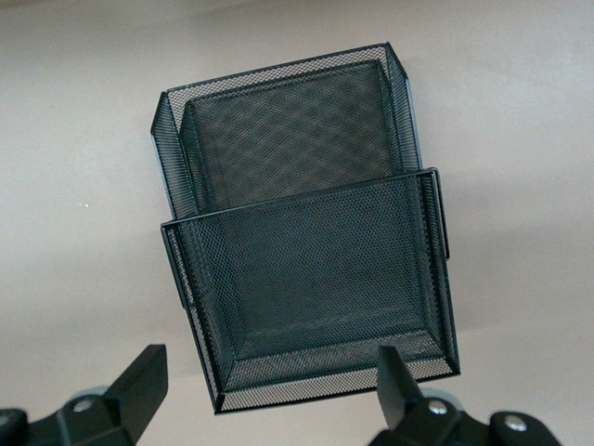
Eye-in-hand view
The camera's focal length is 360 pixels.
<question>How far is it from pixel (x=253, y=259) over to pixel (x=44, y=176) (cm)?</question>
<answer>30.1 centimetres.</answer>
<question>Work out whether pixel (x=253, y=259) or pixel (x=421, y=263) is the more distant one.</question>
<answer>Pixel (x=253, y=259).</answer>
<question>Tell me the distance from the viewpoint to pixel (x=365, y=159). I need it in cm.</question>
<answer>45.6 centimetres.</answer>
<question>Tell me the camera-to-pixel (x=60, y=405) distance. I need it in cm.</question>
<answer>53.3 centimetres.</answer>
